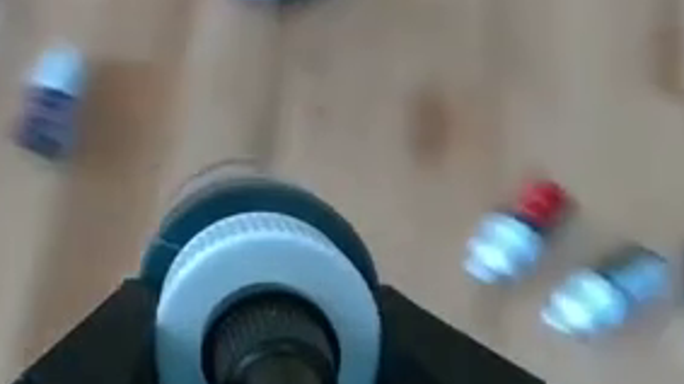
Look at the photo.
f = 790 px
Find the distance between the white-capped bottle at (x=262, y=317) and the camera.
Approximately 0.09 m.
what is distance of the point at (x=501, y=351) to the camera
Approximately 0.32 m.
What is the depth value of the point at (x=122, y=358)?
Approximately 0.08 m.
